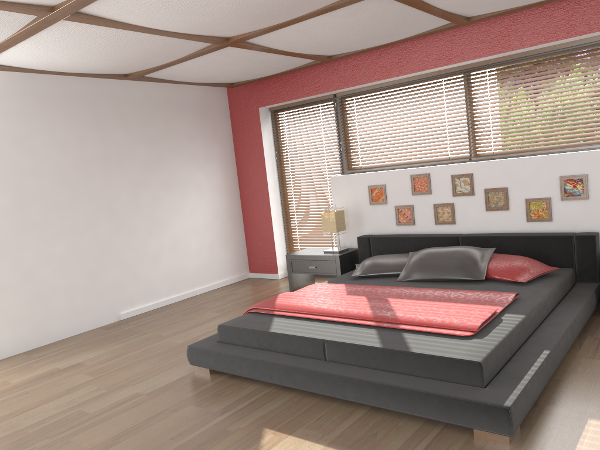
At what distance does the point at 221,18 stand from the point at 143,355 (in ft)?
8.45

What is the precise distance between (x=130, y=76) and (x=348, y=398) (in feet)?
12.0

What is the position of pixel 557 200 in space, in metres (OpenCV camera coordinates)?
(2.11, -0.20, 4.26)

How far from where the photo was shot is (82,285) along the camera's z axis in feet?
16.3

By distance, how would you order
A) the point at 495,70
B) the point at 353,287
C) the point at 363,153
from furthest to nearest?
the point at 363,153
the point at 495,70
the point at 353,287

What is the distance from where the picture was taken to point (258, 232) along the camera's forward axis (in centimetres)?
656

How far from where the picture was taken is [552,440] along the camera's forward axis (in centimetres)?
230

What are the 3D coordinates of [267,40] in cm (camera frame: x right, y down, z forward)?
(-26, -149, 420)

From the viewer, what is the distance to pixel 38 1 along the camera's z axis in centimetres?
286

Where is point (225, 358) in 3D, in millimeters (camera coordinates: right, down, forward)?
(-479, 866, 3359)

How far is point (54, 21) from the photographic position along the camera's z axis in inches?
124

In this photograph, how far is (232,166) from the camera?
656cm

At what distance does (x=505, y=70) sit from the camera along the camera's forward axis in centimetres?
467

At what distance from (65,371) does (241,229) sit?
10.2ft

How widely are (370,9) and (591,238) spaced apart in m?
2.40

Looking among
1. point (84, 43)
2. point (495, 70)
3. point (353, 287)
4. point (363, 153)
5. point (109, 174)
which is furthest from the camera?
point (363, 153)

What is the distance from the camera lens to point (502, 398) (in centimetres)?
234

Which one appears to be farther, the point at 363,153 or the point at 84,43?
the point at 363,153

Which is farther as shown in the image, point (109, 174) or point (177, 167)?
point (177, 167)

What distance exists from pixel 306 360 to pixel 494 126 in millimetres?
2956

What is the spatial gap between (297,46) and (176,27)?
4.03 ft

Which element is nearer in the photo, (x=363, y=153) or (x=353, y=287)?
(x=353, y=287)

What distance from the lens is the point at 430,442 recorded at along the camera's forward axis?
2391 mm
